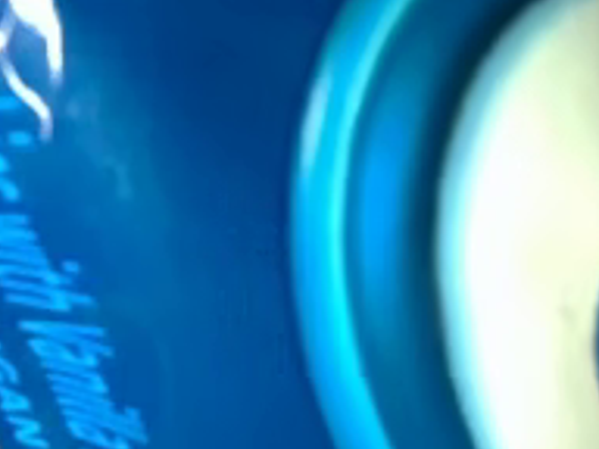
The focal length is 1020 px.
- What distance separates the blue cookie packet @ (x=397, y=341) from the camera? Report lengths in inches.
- 2.0 inches
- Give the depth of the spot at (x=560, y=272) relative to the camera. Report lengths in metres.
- 0.050 metres
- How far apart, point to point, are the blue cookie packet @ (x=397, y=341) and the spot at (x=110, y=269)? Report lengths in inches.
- 0.6 inches
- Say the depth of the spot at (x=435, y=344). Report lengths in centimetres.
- 5.0 centimetres
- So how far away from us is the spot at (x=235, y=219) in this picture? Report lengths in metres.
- 0.050 metres
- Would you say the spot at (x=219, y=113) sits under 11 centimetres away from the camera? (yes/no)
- yes
